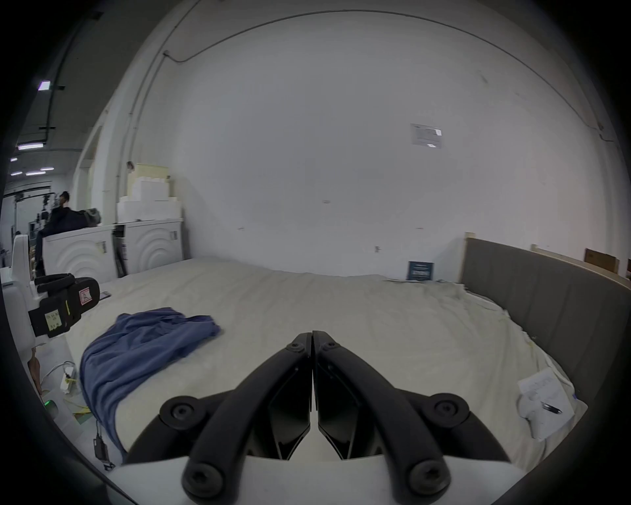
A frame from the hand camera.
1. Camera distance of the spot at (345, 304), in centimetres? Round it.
About 74 cm
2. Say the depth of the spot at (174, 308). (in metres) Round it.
About 0.57 m
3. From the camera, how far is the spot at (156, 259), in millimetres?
About 1089 mm
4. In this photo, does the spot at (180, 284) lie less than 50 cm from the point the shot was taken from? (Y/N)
N
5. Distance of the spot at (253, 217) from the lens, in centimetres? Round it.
About 130 cm
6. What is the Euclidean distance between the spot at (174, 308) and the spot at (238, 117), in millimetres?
About 1458 mm
